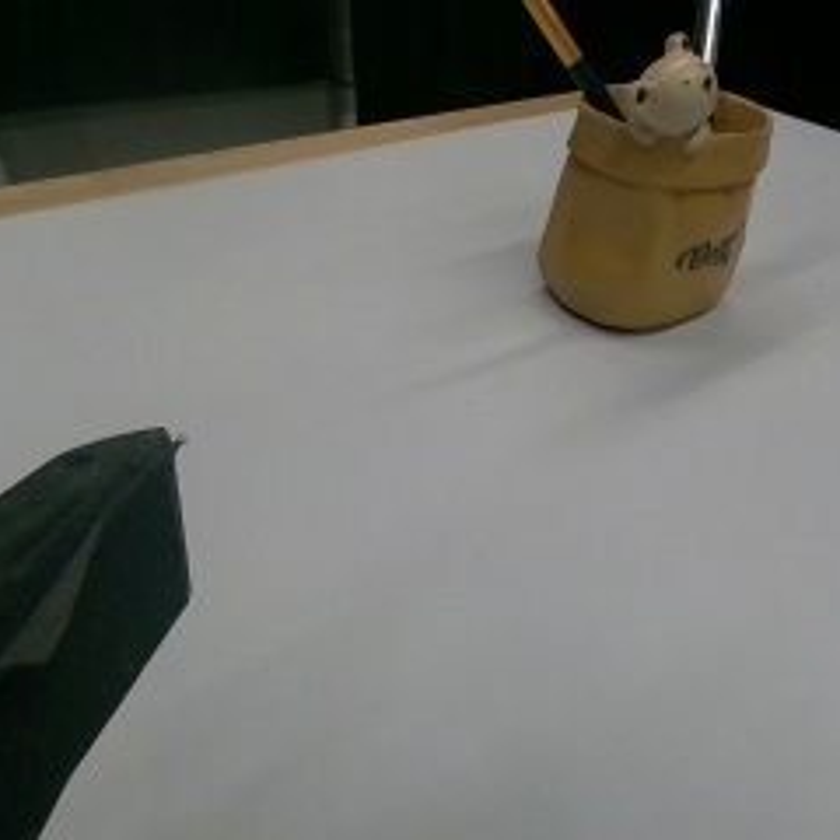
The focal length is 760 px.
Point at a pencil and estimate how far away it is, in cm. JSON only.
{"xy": [589, 82], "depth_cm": 27.9}
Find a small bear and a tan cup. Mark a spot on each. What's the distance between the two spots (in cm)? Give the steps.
Small bear: pixel (673, 96), depth ≈ 24.4 cm
Tan cup: pixel (645, 225), depth ≈ 27.7 cm
Difference across the image ≈ 3.3 cm
Depth difference = 27.7 − 24.4 = 3.3 cm
Distance = √(difference across the image² + depth difference²) = √(3.3² + 3.3²) = 4.7 cm
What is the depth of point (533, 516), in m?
0.219
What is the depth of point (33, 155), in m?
1.444
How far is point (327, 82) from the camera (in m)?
1.730
